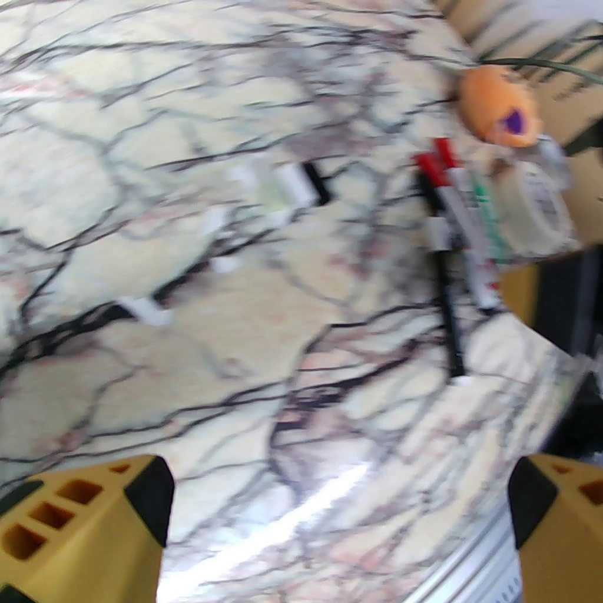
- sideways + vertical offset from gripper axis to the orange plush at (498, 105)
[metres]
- right: 0.202 m, then up: 0.094 m
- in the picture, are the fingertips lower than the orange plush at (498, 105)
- yes
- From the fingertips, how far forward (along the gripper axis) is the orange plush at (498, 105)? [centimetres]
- 37.7 cm
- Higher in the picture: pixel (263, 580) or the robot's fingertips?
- the robot's fingertips
